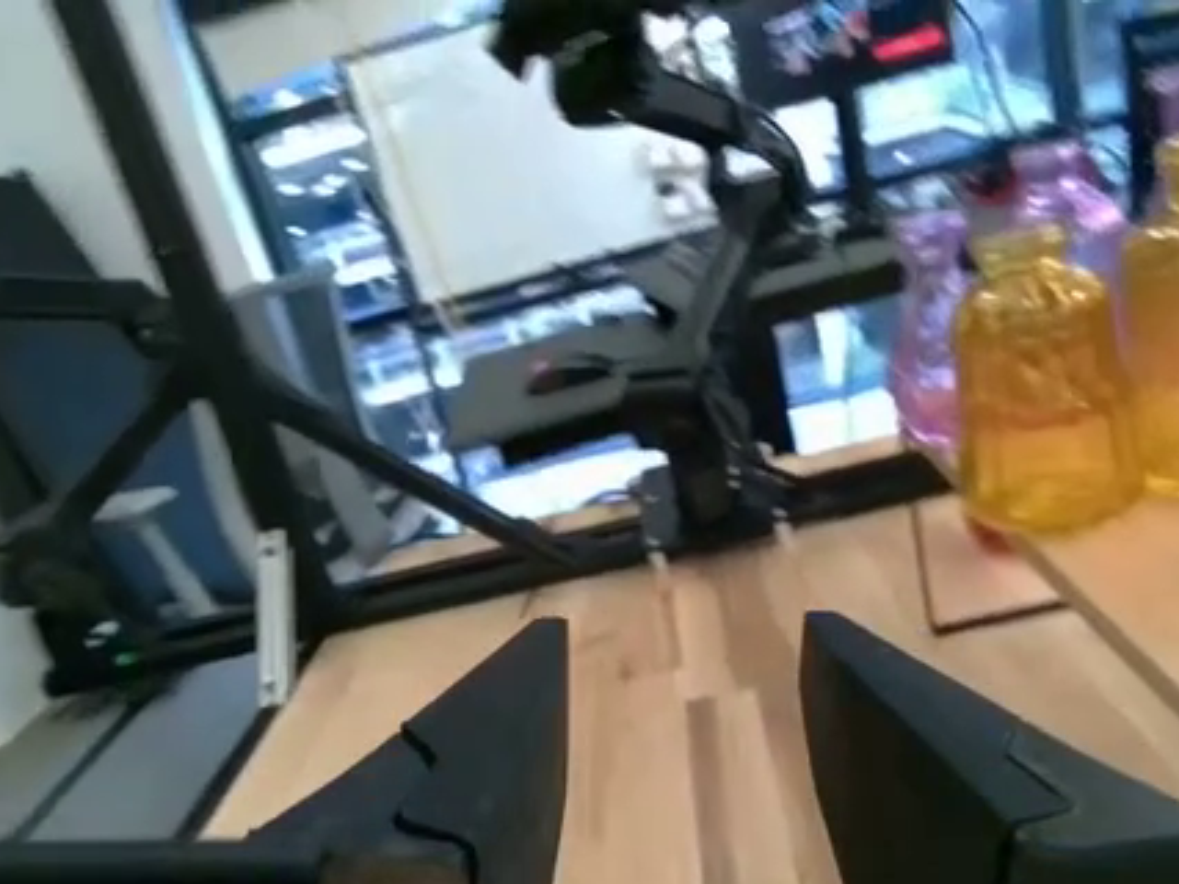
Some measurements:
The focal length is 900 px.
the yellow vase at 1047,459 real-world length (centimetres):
11.0
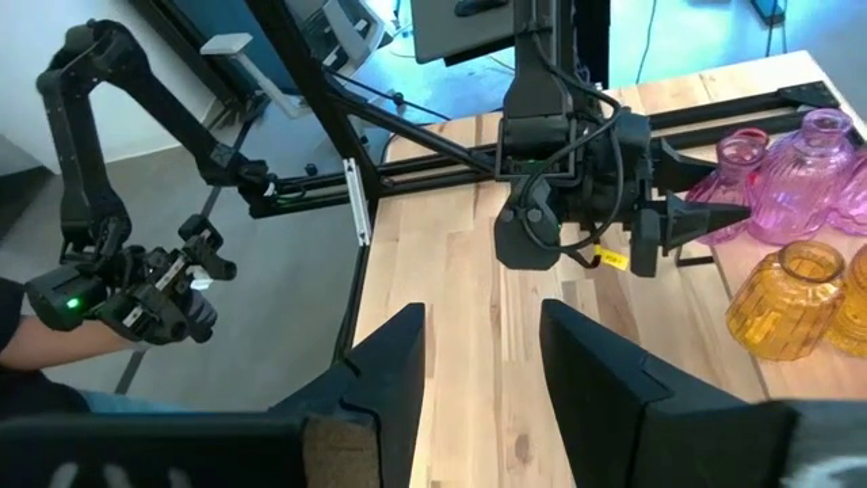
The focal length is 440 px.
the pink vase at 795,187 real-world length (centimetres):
12.5
